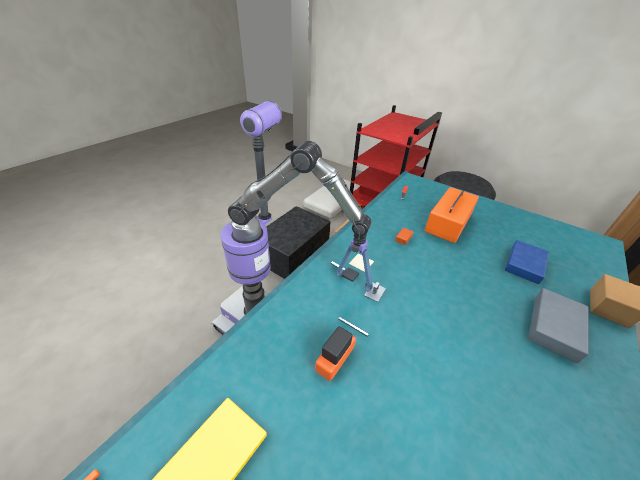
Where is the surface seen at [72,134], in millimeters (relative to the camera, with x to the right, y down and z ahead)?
(-4109, -1751, 4952)

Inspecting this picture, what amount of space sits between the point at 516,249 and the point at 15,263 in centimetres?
450.1

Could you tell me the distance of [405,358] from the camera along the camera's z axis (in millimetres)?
1428

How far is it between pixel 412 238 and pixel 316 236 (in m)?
1.14

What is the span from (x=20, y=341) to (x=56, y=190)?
8.414 ft

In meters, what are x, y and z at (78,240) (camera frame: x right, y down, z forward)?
(-2.683, 0.006, 3.314)

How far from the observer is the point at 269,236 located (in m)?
2.94

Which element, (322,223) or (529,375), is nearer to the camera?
(529,375)

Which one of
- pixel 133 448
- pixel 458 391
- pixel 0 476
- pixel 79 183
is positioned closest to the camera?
pixel 133 448

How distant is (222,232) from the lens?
187.7 centimetres

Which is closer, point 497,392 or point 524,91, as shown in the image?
point 497,392

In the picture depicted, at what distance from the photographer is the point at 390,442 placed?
1158 mm

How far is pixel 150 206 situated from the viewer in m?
3.87

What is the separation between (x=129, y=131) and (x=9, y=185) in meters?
2.12

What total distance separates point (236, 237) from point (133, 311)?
154.3cm

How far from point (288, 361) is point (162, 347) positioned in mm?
1514

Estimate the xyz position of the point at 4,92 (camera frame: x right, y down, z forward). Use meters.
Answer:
(-4.383, -2.049, 4.144)

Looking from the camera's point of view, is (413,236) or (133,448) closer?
(133,448)

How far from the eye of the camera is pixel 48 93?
14.813 feet

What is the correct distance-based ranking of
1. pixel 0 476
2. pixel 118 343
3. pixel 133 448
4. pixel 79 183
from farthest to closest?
pixel 79 183 > pixel 118 343 > pixel 0 476 > pixel 133 448

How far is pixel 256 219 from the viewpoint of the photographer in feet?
6.03

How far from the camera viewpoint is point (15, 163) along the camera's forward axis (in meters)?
4.52

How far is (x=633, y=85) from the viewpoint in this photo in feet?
8.90
